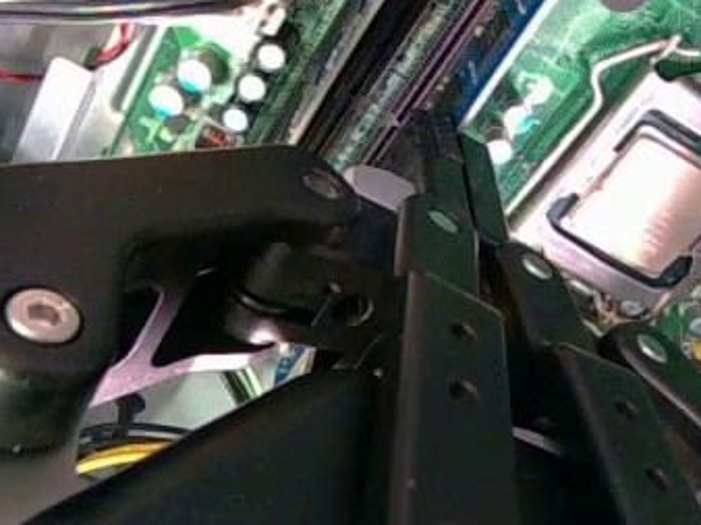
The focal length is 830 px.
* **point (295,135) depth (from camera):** 18.1 cm
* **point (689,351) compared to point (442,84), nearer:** point (442,84)
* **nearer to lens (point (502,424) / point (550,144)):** point (502,424)
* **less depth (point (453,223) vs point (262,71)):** point (453,223)
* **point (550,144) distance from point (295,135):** 6.1 cm
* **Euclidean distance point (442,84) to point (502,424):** 11.5 cm
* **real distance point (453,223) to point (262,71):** 7.5 cm
